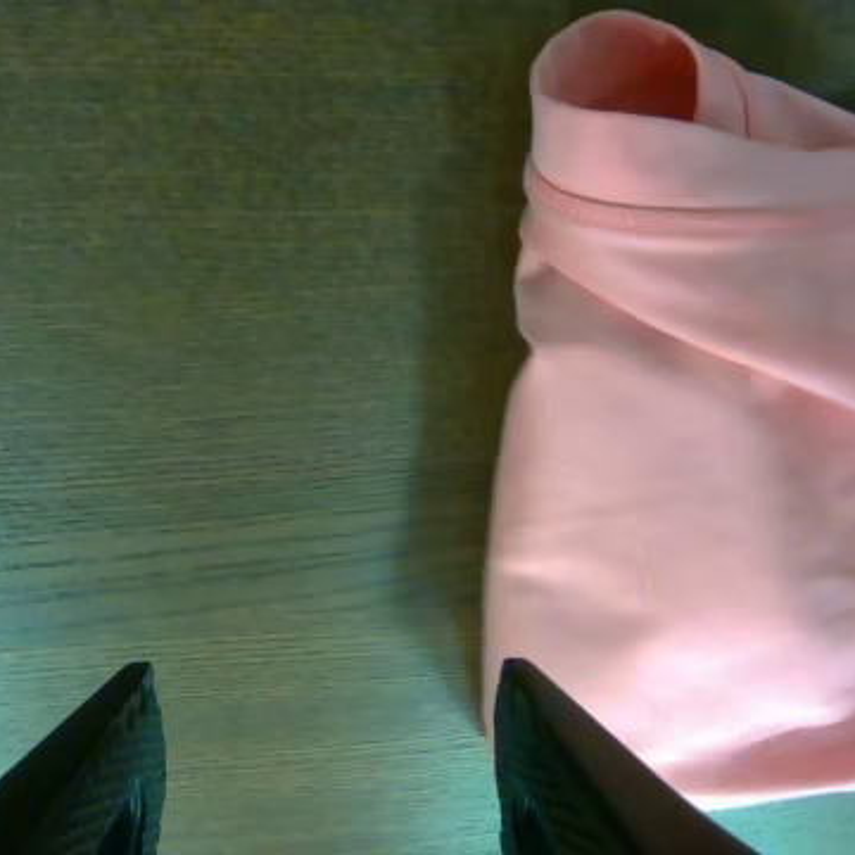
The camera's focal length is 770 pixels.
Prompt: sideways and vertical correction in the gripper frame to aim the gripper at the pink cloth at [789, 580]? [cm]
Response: right by 12.8 / down by 6.0

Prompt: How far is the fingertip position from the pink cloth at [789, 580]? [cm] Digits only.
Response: 17.5

